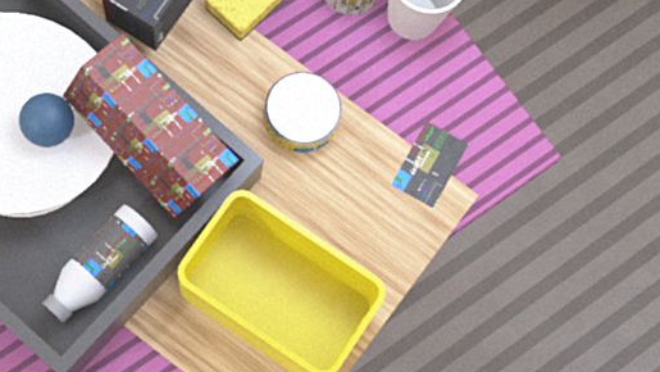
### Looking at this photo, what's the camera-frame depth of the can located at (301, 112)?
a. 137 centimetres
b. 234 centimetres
a

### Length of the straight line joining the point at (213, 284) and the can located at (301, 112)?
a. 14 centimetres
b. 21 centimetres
b

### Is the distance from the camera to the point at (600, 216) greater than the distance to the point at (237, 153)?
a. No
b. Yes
b

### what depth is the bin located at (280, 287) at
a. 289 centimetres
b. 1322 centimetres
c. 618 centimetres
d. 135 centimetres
d

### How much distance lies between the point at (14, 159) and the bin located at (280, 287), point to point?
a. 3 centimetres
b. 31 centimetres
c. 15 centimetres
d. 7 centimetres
b

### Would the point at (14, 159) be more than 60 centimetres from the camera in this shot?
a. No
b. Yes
b

